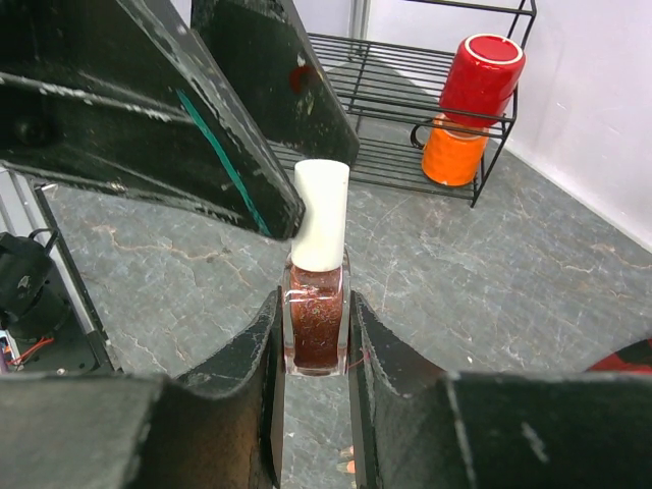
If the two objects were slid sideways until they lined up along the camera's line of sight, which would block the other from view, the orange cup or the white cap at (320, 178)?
The white cap.
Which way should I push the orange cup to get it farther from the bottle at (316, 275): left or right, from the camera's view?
Right.
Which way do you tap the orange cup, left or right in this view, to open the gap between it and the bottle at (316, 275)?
Right.
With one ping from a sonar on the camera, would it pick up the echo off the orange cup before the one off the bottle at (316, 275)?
No.
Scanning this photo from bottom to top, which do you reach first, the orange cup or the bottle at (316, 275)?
The bottle.
